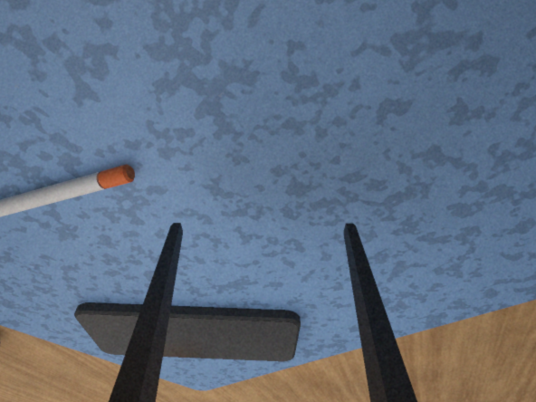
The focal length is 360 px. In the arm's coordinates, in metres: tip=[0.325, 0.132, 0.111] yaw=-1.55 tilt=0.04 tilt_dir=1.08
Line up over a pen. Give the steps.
Pen: at (54, 193)
Going straight down, the gripper lands at: (265, 174)
Offset right in the image ≈ -0.090 m
Offset up in the image ≈ -0.008 m
Image right, in the arm's axes = (cos(yaw), sin(yaw)) = (cos(-1.55), sin(-1.55)) = (0.021, -1.000)
Image up, in the arm's axes = (-sin(yaw), cos(yaw)) = (1.000, 0.021)
Move = offset right × image right + offset up × image up = -0.090 × (0.021, -1.000) + (-0.008) × (1.000, 0.021) = (-0.010, 0.090) m
Target = tip + move = (0.325, 0.132) + (-0.010, 0.090) = (0.315, 0.222) m
Length of the move = √((-0.010)² + 0.090²) = 0.091 m
Lined up already (within 0.02 m)? 0.091 ≥ 0.02, so no
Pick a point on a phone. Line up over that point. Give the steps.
Phone: at (199, 330)
Going straight down, the gripper lands at: (265, 174)
Offset right in the image ≈ -0.043 m
Offset up in the image ≈ -0.139 m
Image right, in the arm's axes = (cos(yaw), sin(yaw)) = (cos(-1.55), sin(-1.55)) = (0.021, -1.000)
Image up, in the arm's axes = (-sin(yaw), cos(yaw)) = (1.000, 0.021)
Move = offset right × image right + offset up × image up = -0.043 × (0.021, -1.000) + (-0.139) × (1.000, 0.021) = (-0.140, 0.040) m
Target = tip + move = (0.325, 0.132) + (-0.140, 0.040) = (0.185, 0.172) m
Length of the move = √((-0.140)² + 0.040²) = 0.146 m
Lined up already (within 0.02 m)? 0.146 ≥ 0.02, so no
